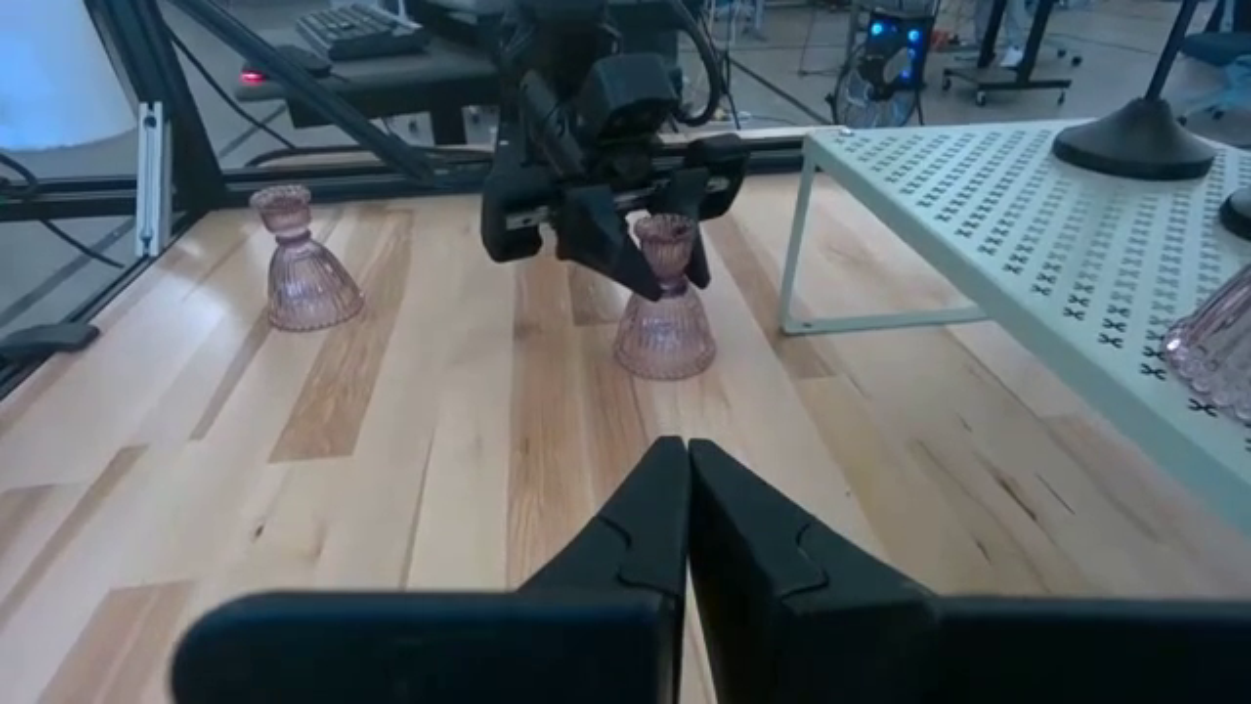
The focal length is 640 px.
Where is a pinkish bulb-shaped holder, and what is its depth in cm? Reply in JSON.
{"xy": [315, 292], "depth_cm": 45.9}
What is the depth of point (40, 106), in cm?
311.3
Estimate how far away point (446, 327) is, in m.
0.46
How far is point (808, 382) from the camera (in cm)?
40.0
